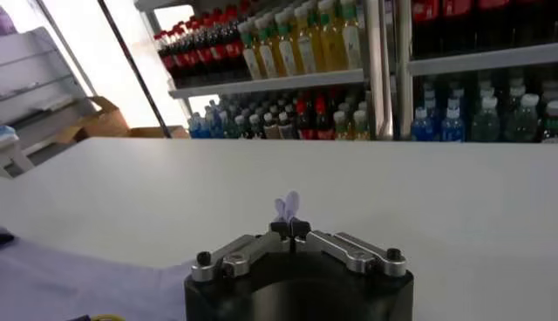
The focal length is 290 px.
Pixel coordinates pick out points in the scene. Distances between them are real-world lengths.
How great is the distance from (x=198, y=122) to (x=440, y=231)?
124.3cm

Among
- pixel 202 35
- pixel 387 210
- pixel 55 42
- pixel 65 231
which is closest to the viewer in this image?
pixel 387 210

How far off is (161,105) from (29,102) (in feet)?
4.191

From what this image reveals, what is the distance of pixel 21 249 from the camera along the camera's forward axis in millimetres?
391

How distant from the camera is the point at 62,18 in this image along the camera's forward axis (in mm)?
2330

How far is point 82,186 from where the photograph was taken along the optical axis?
52.9 cm

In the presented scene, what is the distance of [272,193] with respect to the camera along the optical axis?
0.351 m

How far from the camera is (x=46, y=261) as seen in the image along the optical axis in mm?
357

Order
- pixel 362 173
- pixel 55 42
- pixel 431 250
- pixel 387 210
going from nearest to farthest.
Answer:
pixel 431 250 < pixel 387 210 < pixel 362 173 < pixel 55 42

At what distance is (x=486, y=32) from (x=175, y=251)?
0.819 m

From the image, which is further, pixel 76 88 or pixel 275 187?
pixel 76 88

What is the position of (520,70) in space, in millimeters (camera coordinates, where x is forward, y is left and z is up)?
(814, -678, 266)

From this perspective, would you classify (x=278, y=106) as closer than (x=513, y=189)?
No

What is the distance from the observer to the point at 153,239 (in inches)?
13.46

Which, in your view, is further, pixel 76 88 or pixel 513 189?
pixel 76 88

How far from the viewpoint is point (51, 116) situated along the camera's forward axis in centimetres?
262.2

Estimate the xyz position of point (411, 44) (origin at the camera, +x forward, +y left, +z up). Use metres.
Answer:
(0.765, -0.346, 0.317)

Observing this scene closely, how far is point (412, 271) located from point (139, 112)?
109.22 inches

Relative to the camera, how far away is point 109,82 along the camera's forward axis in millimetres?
2518

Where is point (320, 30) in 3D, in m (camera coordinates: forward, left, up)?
(0.859, -0.114, 0.399)

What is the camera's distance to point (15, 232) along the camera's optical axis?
0.453 meters

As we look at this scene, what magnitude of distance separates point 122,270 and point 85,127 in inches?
100.85

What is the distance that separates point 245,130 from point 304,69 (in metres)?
0.387
